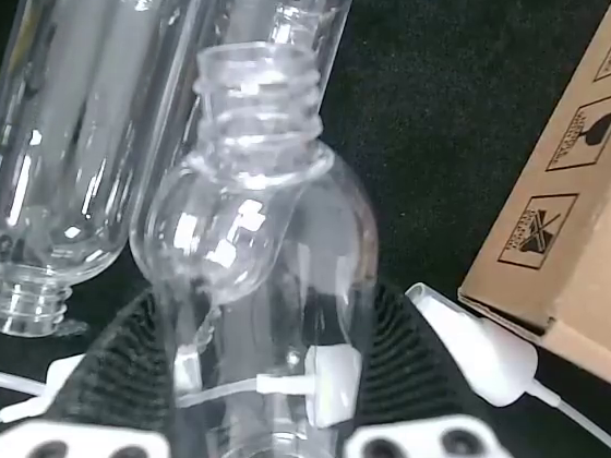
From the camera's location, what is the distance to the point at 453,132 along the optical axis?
16.6cm

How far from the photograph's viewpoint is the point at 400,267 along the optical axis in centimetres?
16.8

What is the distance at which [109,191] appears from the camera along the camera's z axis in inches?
5.57

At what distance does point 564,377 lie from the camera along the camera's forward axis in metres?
0.176

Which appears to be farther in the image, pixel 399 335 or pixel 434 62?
pixel 434 62

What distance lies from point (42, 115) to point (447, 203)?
128mm

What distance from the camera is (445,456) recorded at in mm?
78

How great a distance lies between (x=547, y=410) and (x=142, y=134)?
0.535 ft

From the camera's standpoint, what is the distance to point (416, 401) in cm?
9.0

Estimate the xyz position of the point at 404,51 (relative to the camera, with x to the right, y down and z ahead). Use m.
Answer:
(0.033, -0.059, 0.163)

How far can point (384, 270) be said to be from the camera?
16.7 centimetres

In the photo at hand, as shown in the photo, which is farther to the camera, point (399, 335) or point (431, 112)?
point (431, 112)

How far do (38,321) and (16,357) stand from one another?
0.092 ft

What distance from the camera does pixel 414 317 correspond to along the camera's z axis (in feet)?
0.356

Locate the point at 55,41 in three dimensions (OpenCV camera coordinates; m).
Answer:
(-0.070, -0.053, 0.136)

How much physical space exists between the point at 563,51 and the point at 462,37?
0.035m
